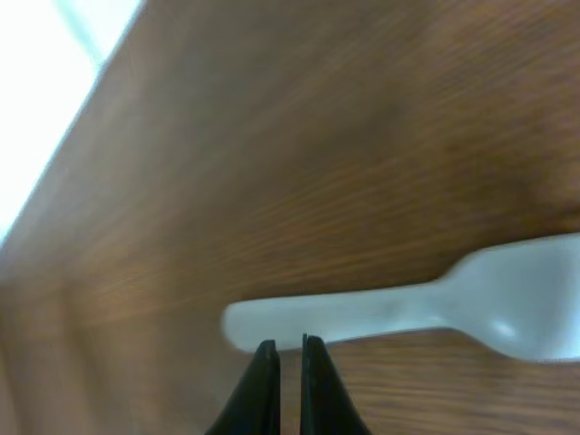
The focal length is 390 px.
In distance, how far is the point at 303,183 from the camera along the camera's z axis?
140mm

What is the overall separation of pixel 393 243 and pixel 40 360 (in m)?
0.587

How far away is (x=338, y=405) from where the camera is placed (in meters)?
0.063

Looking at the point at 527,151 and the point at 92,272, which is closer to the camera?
the point at 527,151

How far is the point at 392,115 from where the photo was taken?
0.370 ft

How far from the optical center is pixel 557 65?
0.279 feet

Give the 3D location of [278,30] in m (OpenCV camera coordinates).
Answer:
(-0.004, -0.065, 0.136)

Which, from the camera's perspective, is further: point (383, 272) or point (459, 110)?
point (383, 272)

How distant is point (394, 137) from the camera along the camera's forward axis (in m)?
0.113

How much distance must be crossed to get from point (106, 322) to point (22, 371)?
0.494 metres

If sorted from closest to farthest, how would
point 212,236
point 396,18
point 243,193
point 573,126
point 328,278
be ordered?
1. point 573,126
2. point 396,18
3. point 328,278
4. point 243,193
5. point 212,236

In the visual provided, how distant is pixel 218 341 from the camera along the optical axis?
7.80 inches

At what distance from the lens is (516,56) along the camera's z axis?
0.090 meters

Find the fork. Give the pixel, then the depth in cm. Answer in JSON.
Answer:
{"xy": [440, 307], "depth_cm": 10.8}

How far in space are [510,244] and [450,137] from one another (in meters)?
0.031

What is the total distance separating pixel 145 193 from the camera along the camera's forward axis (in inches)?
8.88

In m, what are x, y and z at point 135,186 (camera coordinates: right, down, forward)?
(-0.093, -0.019, 0.233)

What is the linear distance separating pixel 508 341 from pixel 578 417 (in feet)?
0.078
